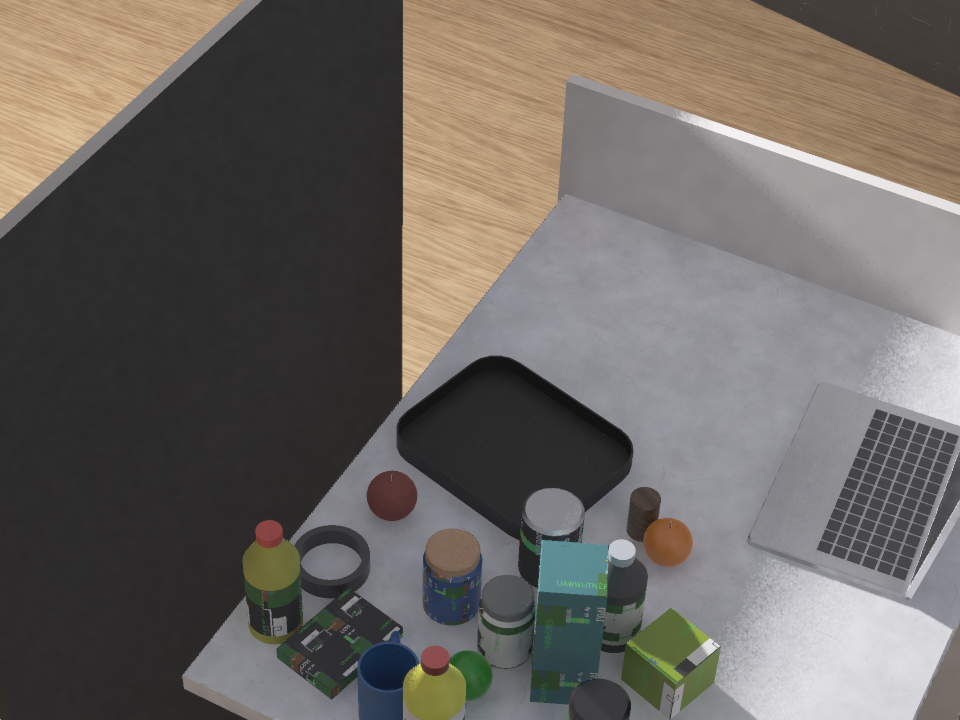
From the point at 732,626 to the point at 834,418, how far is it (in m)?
0.370

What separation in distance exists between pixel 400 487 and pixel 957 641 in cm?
113.0

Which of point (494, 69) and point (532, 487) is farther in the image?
point (494, 69)

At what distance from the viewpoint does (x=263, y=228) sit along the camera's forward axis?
2651 mm

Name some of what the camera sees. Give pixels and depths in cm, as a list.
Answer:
- bottle [434,688]: 204.4 cm
- mug [383,679]: 219.9 cm

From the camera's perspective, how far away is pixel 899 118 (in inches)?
176.97

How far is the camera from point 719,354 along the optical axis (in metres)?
2.619

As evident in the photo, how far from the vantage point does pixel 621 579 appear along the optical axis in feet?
7.165

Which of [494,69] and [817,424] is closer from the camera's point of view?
[817,424]

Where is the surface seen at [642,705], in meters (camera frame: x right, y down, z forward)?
(0.185, 0.394, 2.210)

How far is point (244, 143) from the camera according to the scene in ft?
8.246

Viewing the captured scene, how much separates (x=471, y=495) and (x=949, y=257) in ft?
2.394

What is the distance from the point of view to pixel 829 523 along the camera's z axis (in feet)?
7.856

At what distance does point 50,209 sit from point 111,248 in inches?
6.22

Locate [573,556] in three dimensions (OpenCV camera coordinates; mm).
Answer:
(101, 213, 2103)

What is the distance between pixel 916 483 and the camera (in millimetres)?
2446

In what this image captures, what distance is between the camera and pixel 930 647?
2.280 m
